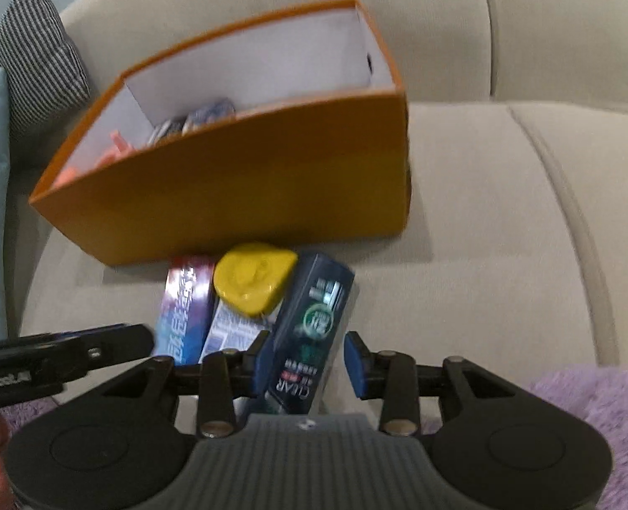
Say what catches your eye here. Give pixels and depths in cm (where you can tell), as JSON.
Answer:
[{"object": "dark CLEAR box", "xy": [310, 334]}, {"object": "colourful carton", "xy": [185, 312]}, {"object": "orange box", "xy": [247, 191], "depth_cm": 17.0}, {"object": "striped cushion", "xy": [31, 61]}, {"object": "purple fuzzy cloth", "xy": [586, 412]}, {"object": "yellow cap", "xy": [252, 281], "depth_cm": 19.1}]

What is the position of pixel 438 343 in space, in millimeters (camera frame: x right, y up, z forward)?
(71, -50, 166)

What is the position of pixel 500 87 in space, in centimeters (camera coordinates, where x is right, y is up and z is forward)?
(20.6, 19.0, 27.2)

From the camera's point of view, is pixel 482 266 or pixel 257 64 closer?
pixel 482 266

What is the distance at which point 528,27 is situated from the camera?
8.20 inches

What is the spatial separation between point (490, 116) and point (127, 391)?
314 mm

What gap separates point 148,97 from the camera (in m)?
0.299

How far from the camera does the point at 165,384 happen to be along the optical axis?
71 mm

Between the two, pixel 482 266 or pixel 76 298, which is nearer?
pixel 482 266

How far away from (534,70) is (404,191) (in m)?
0.264

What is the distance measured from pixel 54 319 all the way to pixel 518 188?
1.600 ft

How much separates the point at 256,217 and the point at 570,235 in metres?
0.214

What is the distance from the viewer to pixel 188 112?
320 millimetres

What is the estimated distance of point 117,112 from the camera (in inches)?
11.45

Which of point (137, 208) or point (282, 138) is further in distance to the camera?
point (137, 208)

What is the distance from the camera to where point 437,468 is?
4.4 cm

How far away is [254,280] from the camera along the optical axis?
191 mm

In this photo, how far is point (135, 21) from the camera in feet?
0.827
